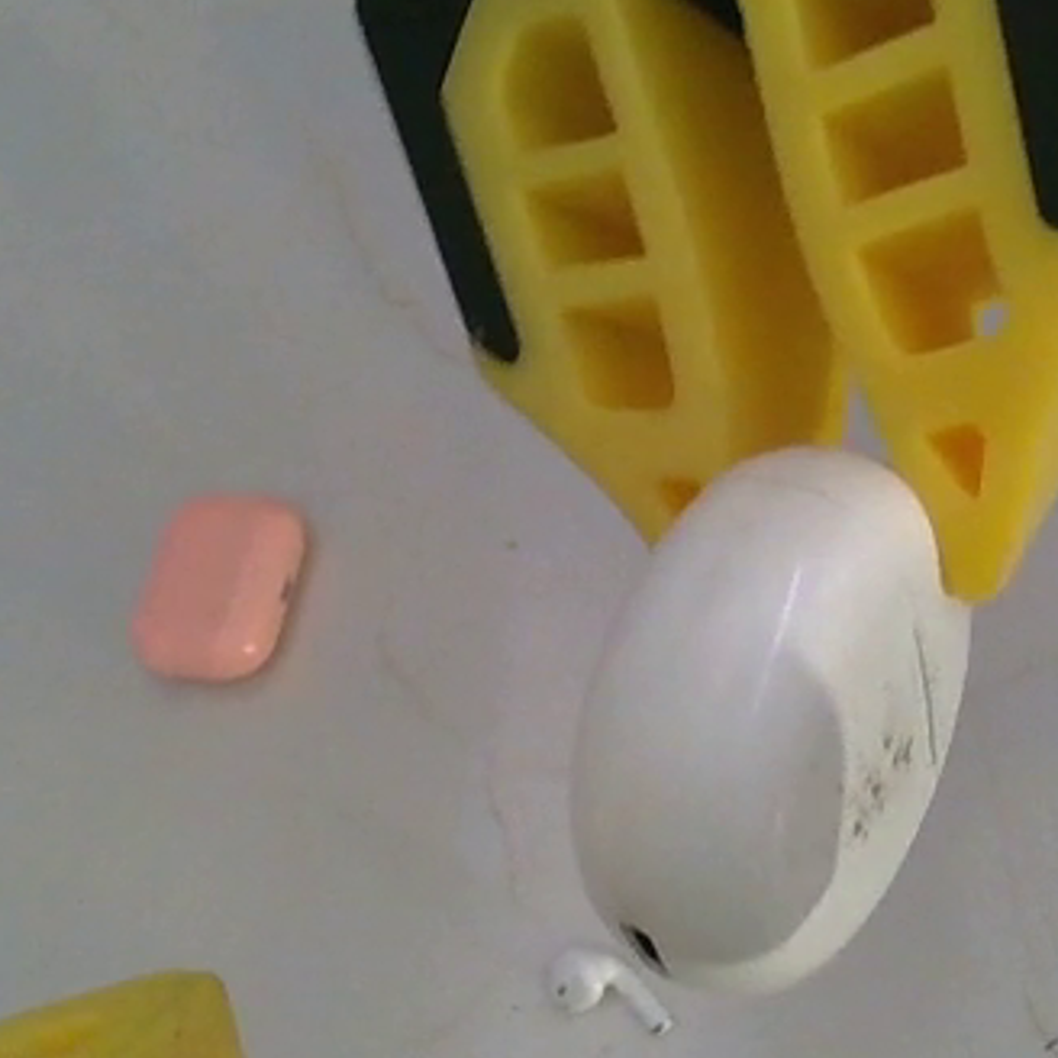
**To reach the white earbud seen at (608, 975), which vertical direction in the picture must the small pink case seen at (220, 588) travel? Answer in JSON.**
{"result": "down"}

**Which direction, right or left, gets the white charging case seen at (769, 730) over to the white earbud seen at (608, 975)? Answer in JSON.**
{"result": "left"}

**To get to the small pink case seen at (220, 588), must the white earbud seen at (608, 975) move right or left in the picture? Answer in JSON.**
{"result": "left"}

**To be at the white earbud seen at (608, 975), must the white charging case seen at (769, 730) go farther from the camera or closer to it? Answer in JSON.**
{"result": "farther"}

**Would getting the white charging case seen at (769, 730) to the small pink case seen at (220, 588) involve moving it closer to the camera or farther from the camera? Answer in JSON.**
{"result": "farther"}

**The white charging case seen at (769, 730) doesn't move. Which direction in the frame, up or down, does the white earbud seen at (608, 975) have to travel to reach it? Answer in JSON.**
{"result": "up"}

